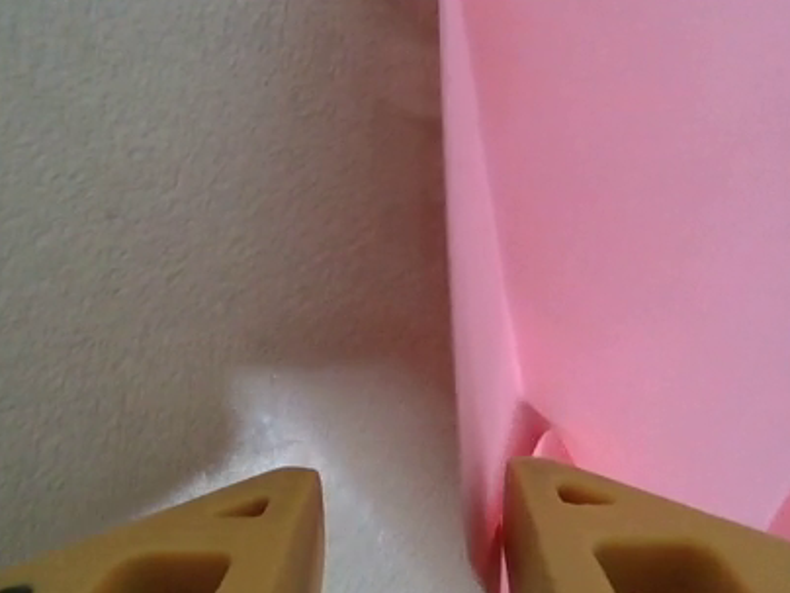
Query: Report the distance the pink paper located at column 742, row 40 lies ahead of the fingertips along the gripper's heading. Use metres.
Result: 0.062
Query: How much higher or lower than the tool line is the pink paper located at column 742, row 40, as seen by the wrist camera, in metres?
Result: 0.042 up
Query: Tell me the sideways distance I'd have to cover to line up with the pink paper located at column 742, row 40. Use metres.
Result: 0.058 right
